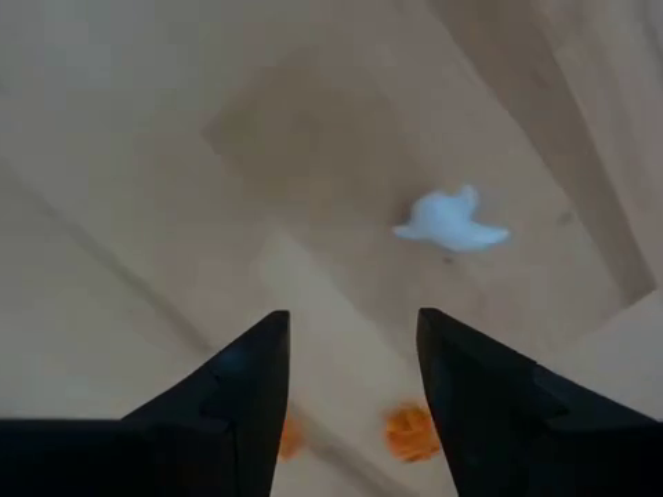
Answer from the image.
What's the depth of point (521, 413) in this frame, in cm? Digits only.
6.5
What's the depth of point (348, 318) in this frame, in cm? Digits only.
15.7
What's the depth of point (511, 54) in this frame, in cm? Digits only.
13.1
What's the depth of point (252, 213) in this frame, in cm? Digits only.
13.6
